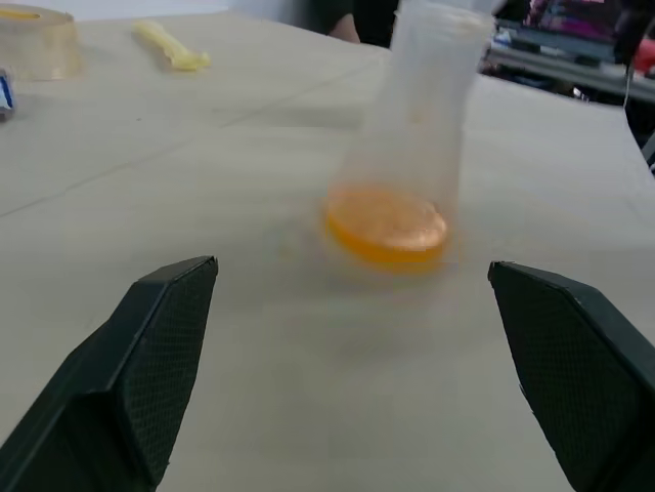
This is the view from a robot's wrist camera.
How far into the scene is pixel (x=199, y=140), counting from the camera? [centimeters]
About 33.1 centimeters
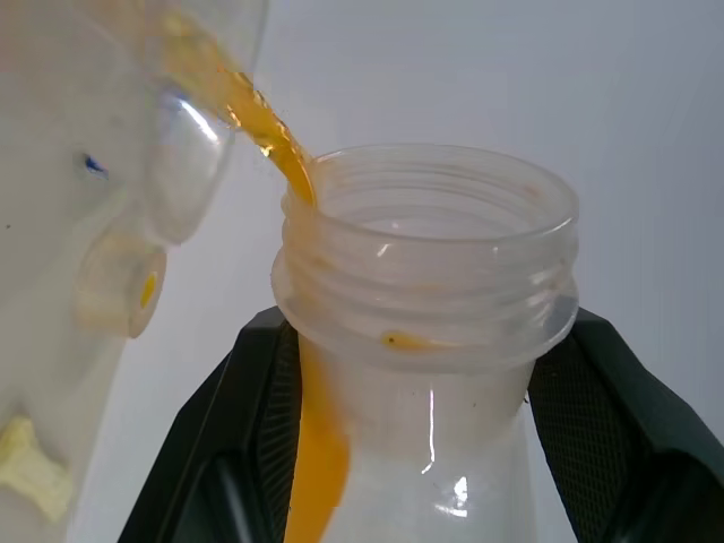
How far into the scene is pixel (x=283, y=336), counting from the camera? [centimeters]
About 7.6 centimeters
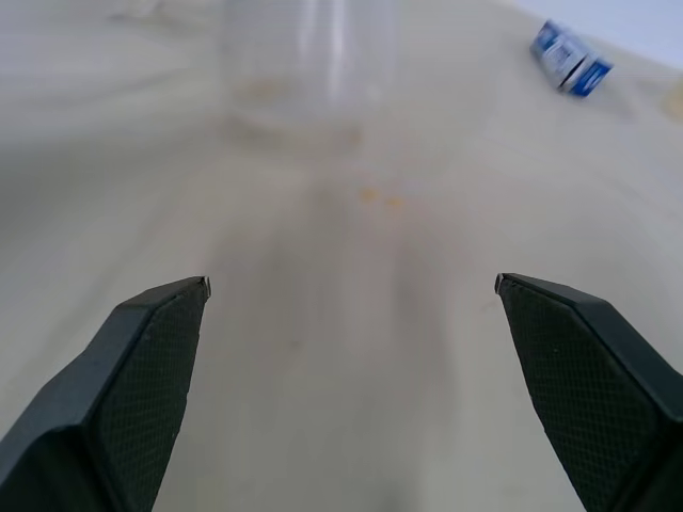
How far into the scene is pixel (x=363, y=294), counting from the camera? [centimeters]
About 18.7 centimeters
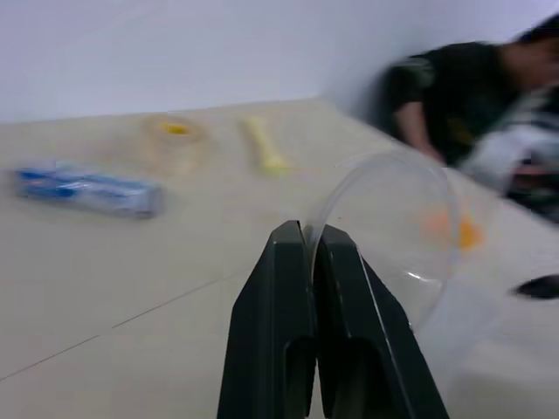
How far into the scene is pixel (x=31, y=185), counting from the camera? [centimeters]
About 35.5 centimeters
